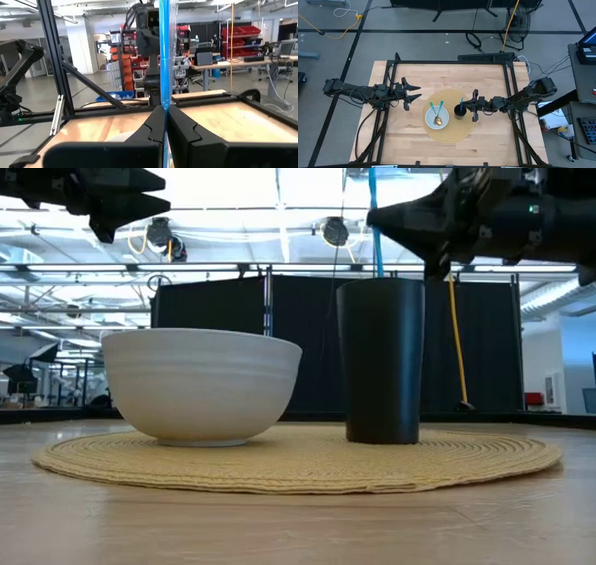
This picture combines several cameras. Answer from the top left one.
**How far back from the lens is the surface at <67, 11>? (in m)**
4.591 meters

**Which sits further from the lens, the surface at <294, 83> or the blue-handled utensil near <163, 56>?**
the surface at <294, 83>

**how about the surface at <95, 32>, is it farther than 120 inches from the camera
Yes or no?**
yes

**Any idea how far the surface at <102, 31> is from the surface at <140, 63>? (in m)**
3.430 meters

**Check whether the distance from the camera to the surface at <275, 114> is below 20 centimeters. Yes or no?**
no

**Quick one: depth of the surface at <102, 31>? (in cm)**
502.1 centimeters

